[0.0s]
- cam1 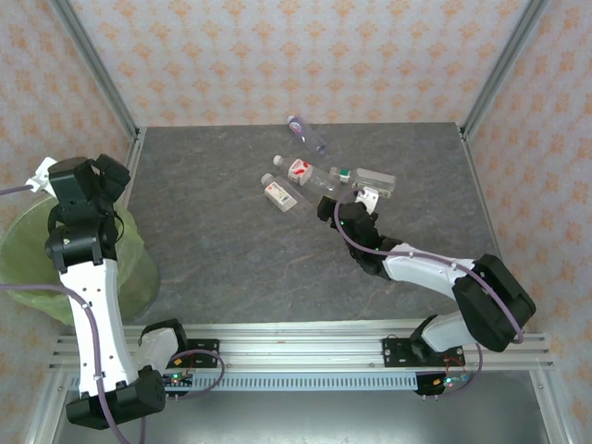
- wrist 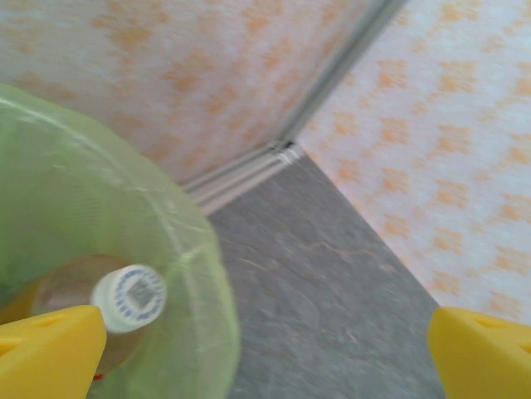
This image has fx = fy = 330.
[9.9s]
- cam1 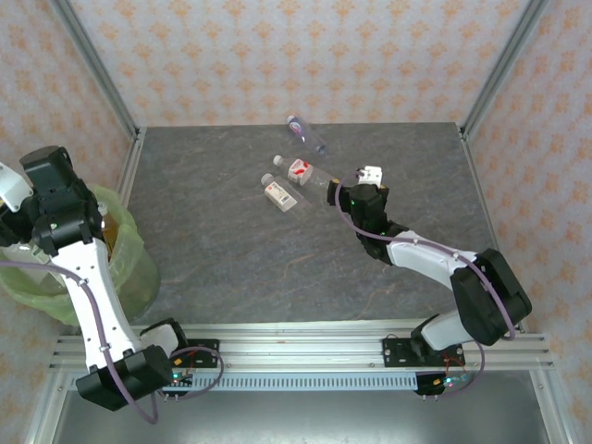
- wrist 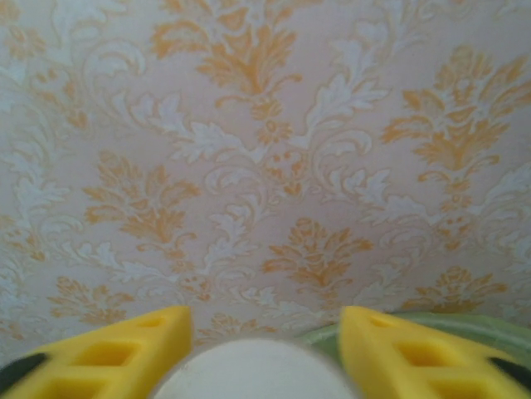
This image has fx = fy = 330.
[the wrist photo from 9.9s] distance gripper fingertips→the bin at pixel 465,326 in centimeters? 15
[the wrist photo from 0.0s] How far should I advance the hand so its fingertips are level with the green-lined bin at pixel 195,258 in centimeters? 6
